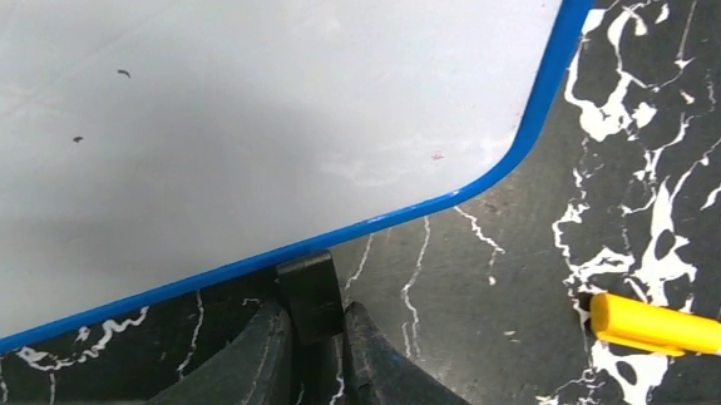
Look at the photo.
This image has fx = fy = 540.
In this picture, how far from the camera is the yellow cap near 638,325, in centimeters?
16.1 centimeters
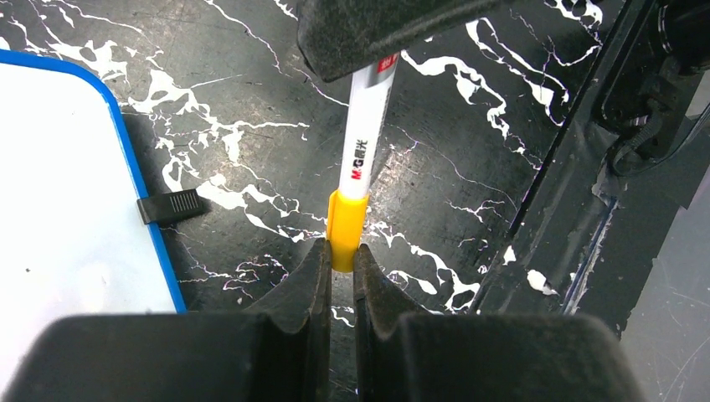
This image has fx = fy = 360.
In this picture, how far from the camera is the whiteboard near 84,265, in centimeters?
15.2 centimeters
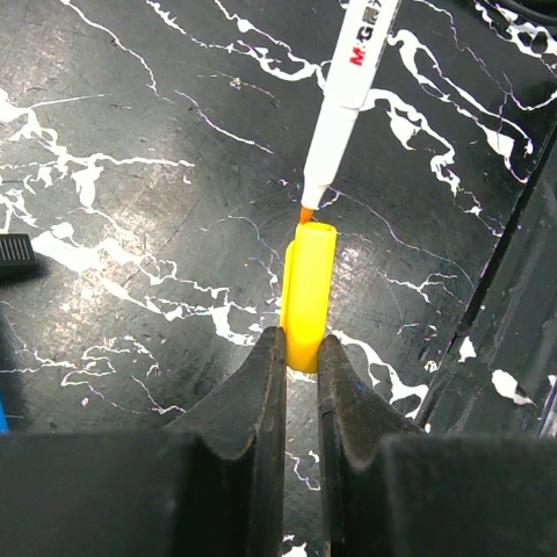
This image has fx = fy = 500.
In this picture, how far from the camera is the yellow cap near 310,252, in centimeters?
13.3 centimeters
